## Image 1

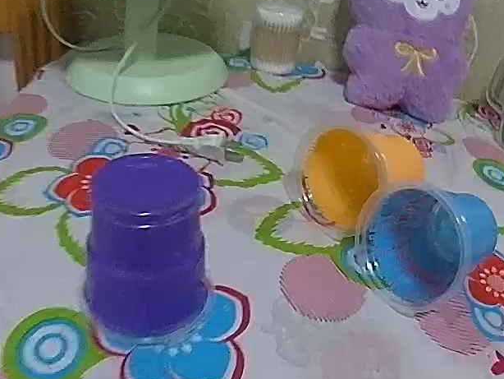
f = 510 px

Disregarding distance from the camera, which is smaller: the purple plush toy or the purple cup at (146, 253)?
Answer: the purple cup
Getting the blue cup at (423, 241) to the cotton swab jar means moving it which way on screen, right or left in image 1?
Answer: left
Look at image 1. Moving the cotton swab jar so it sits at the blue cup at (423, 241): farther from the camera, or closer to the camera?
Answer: closer
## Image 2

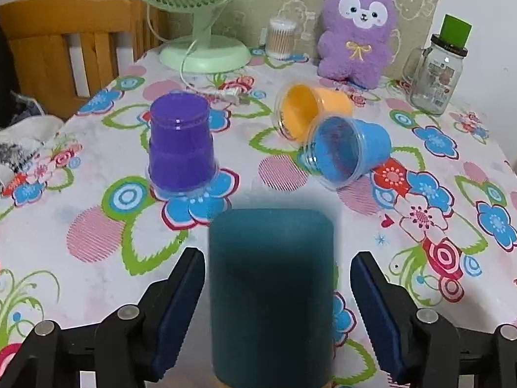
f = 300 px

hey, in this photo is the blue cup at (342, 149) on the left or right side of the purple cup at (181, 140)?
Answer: right
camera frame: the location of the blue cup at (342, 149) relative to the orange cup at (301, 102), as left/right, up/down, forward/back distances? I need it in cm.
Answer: 5 cm right; 6 cm down; 2 cm back
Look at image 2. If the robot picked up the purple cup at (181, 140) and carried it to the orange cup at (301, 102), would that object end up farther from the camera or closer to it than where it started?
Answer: farther
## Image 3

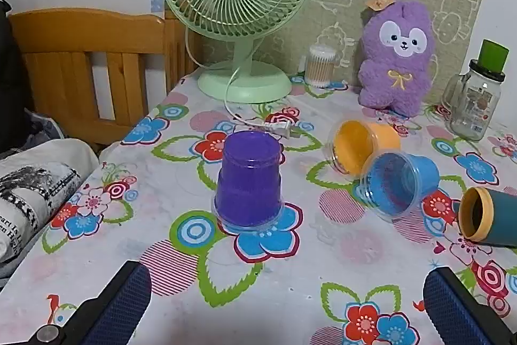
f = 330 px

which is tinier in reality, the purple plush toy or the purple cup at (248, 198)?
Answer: the purple cup
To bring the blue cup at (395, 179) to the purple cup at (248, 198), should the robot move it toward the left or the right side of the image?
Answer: left
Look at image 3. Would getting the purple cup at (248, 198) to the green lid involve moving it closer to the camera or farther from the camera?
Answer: farther
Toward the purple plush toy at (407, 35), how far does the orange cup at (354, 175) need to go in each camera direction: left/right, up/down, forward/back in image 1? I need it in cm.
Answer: 9 cm right; 17 cm up; 11 cm forward
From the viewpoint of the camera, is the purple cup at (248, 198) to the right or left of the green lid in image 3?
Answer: left
